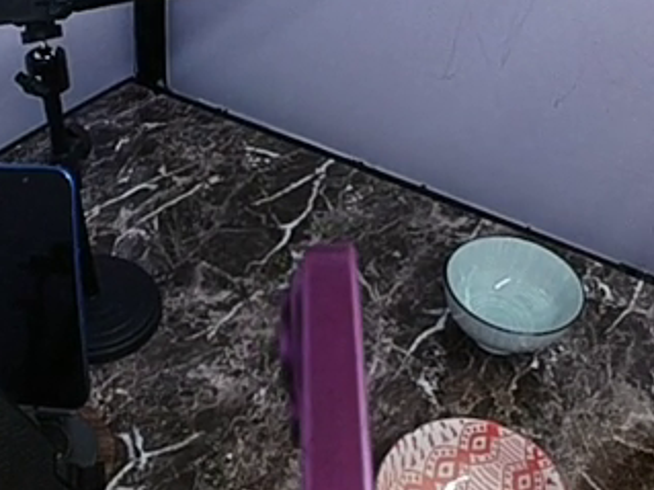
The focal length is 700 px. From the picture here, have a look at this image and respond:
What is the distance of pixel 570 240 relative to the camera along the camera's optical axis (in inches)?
29.34

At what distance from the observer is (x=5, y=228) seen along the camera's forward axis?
36.3 centimetres

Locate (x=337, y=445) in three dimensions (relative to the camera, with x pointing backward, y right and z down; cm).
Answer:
(-7.8, 0.1, 2.3)

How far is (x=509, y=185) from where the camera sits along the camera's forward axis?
2.467ft

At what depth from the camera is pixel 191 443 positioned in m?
0.47

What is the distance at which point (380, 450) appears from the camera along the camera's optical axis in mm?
473

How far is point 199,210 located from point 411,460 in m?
0.34

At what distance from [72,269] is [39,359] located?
6.2 centimetres

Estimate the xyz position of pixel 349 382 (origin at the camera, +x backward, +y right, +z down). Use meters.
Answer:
(-0.083, 0.003, 0.016)

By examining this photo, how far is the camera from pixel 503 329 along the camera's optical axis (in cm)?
49.0

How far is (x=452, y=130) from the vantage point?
75.3cm

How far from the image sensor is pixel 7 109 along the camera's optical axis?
0.73 m

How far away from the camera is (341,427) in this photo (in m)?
0.08

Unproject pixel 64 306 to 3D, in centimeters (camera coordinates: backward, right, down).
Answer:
(-37.8, -14.7, 3.6)

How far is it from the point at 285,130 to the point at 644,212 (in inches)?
17.50

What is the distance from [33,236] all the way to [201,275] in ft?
0.78

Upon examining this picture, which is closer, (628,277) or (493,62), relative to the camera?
(628,277)

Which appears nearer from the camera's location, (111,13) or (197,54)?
(111,13)

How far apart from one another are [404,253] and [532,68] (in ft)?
0.75

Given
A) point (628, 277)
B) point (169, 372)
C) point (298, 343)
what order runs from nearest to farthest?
point (298, 343)
point (169, 372)
point (628, 277)

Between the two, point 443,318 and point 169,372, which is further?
point 443,318

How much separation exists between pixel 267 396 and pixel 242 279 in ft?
0.41

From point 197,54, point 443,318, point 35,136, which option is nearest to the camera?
point 443,318
